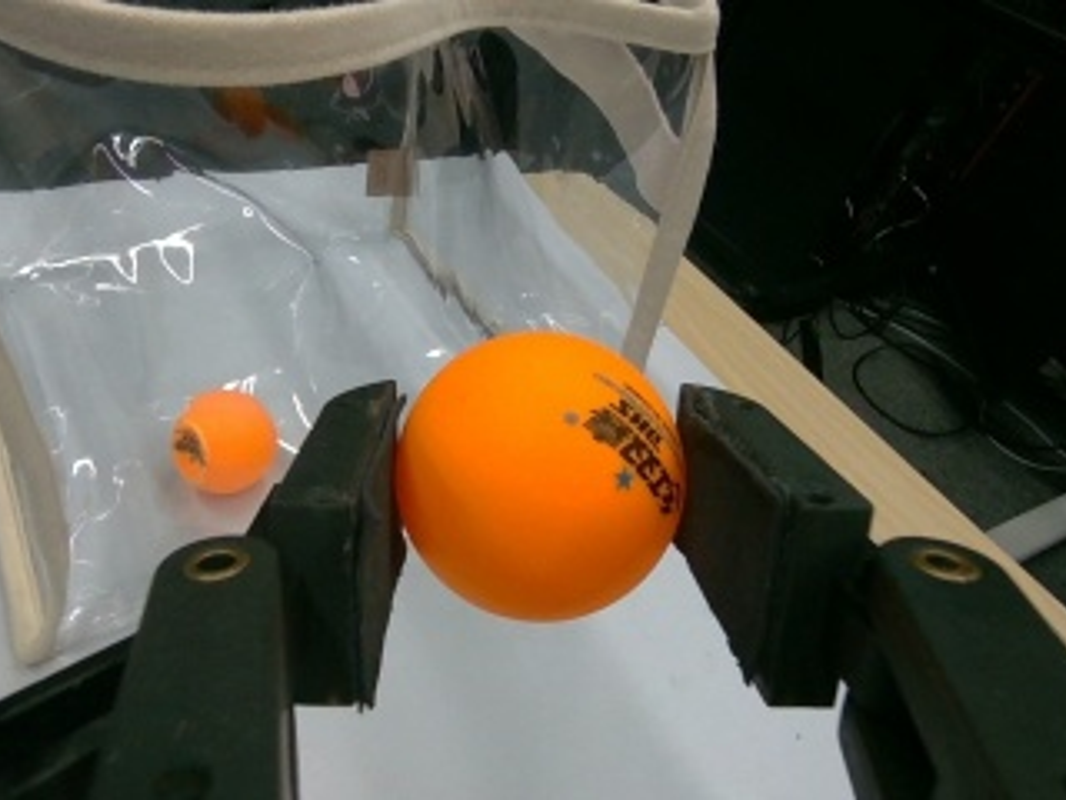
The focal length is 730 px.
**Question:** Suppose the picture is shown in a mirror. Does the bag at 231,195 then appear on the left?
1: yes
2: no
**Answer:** 2

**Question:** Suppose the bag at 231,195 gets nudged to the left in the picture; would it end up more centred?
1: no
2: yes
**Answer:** 1

